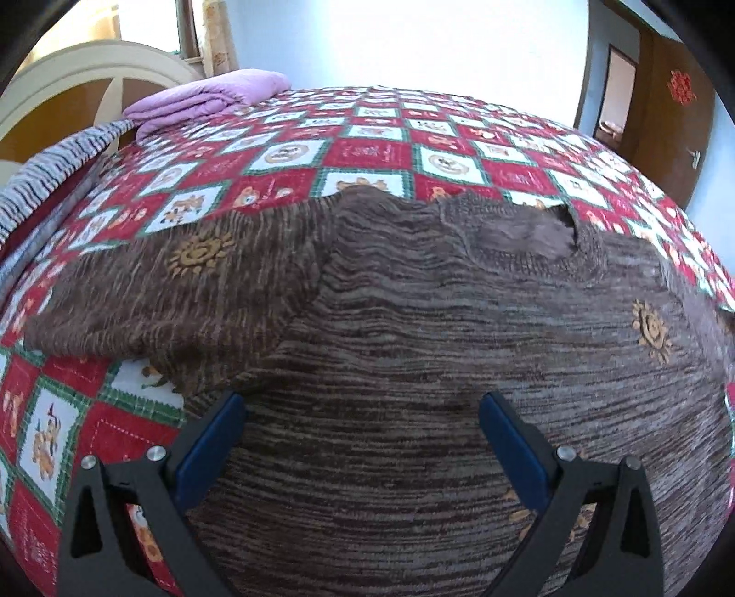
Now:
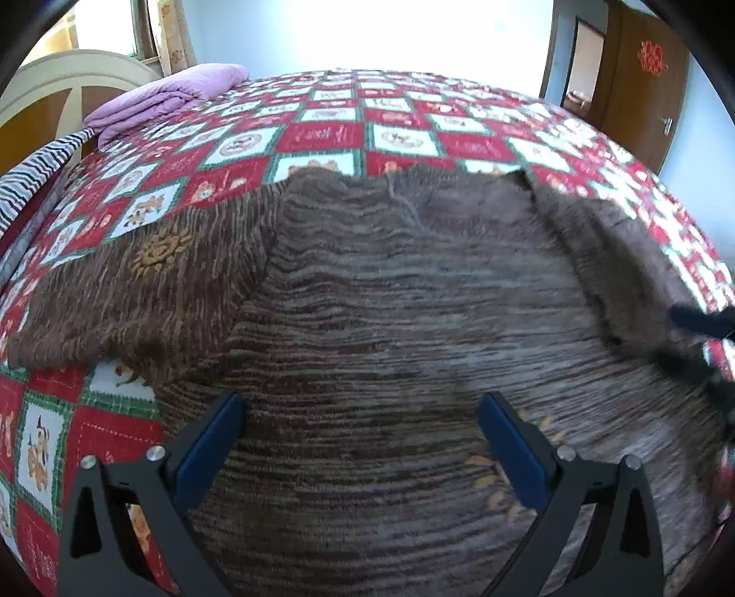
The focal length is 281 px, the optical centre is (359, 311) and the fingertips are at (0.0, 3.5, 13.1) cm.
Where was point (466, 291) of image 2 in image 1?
[514, 327]
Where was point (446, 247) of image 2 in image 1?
[495, 280]
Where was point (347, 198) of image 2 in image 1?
[398, 220]
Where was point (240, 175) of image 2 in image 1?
[286, 185]
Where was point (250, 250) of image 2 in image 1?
[302, 265]
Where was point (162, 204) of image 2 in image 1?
[202, 205]
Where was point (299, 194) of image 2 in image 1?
[352, 211]
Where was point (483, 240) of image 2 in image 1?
[530, 275]
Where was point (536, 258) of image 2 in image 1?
[578, 296]
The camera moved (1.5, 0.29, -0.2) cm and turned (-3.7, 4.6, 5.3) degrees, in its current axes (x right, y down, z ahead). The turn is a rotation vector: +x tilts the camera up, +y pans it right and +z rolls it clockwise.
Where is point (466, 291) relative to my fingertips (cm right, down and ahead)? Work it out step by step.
In image 1: (514, 327)
Lens distortion: too large to triangulate
Depth ≈ 14.6 cm
Right of the camera ≈ 5.9 cm
Down from the camera ≈ -1.1 cm
From the fingertips = (right, down, depth) - fingertips = (5.9, -1.1, 14.6) - (0.0, 3.5, 13.1) = (5.9, -4.6, 1.5) cm
Would closing now pinch that exact spot? no
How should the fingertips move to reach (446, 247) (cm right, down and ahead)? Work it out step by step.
In image 1: (495, 280)
Lens distortion: too large to triangulate
Depth ≈ 16.6 cm
Right of the camera ≈ 5.4 cm
Down from the camera ≈ -4.0 cm
From the fingertips = (right, down, depth) - fingertips = (5.4, -4.0, 16.6) - (0.0, 3.5, 13.1) = (5.4, -7.5, 3.5) cm
Would closing now pinch that exact spot? no
